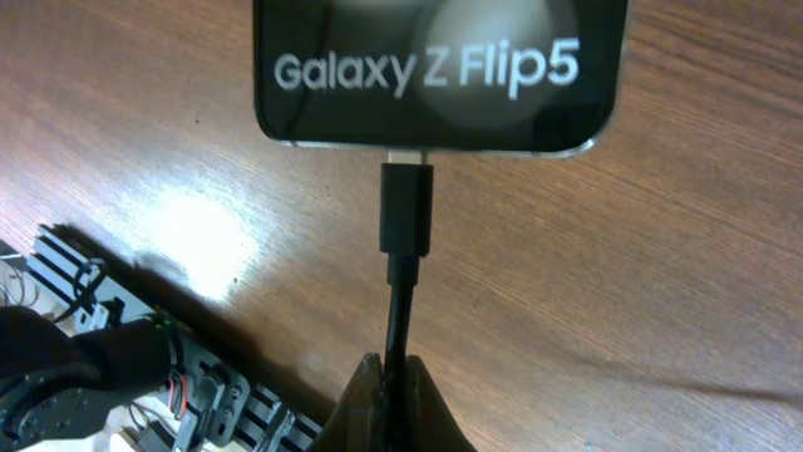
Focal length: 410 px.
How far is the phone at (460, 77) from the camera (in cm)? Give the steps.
True size ≈ 6.8 cm
Edge pixels: (255, 77), (617, 77)
Apparent size = 617 - 255 = 362 px
Depth = focal length · true size / apparent size = 410 · 6.8 / 362 = 7.7 cm
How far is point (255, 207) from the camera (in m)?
0.352
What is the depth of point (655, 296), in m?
0.254
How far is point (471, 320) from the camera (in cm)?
29.2
